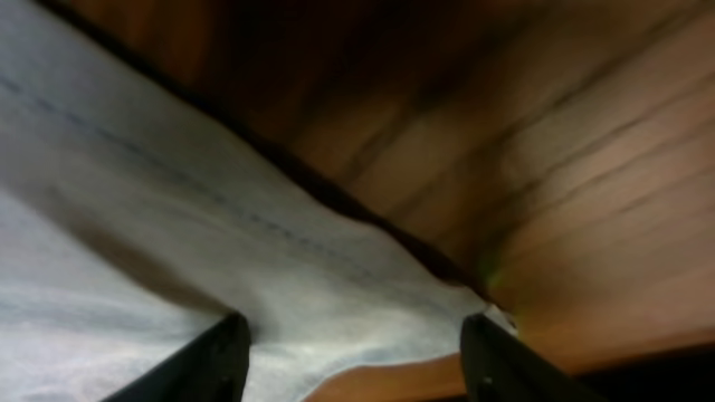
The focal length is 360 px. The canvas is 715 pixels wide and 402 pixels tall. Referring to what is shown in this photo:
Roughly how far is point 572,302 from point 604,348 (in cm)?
4.1

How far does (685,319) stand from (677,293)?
1.9 cm

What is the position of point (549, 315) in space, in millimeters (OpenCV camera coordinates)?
(55, 33, 101)

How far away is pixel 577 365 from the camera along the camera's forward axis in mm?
130

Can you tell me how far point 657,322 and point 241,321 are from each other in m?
0.115

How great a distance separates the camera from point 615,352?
0.396 feet

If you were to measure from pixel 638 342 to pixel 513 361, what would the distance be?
0.258 feet

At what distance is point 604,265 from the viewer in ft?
0.271

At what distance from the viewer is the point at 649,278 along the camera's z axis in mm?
86

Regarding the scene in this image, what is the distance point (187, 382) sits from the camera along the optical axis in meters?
0.061

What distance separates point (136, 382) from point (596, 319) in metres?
0.113

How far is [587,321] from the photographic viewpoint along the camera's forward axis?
0.103 m

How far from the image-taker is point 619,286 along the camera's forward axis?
8.9 cm

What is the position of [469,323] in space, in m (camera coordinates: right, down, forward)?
(0.028, 0.030, 0.088)

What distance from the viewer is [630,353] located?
122 millimetres

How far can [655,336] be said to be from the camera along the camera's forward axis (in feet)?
0.361

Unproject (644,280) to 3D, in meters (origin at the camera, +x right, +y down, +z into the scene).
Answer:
(0.070, 0.020, 0.087)
